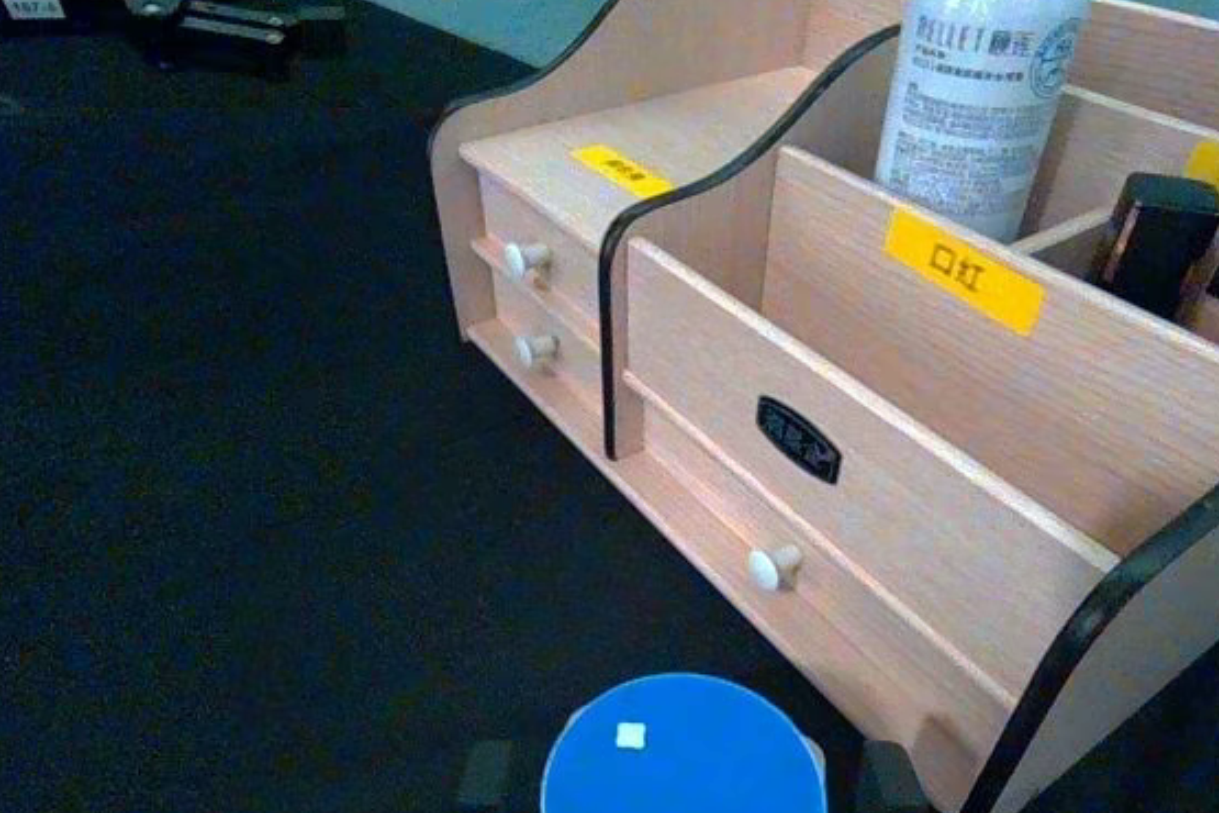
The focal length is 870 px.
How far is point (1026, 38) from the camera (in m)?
0.206
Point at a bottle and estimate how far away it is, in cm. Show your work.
Pixel: (987, 49)
Edges: (900, 58), (1055, 107)
Size in the image = sqrt((1055 - 900)^2 + (107 - 58)^2) = 163 px
Real size ≈ 4.2 cm
Distance = focal length * real size / size in the image = 870 * 4.2 / 163 = 22.4 cm
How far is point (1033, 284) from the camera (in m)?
0.209
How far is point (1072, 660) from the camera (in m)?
0.153
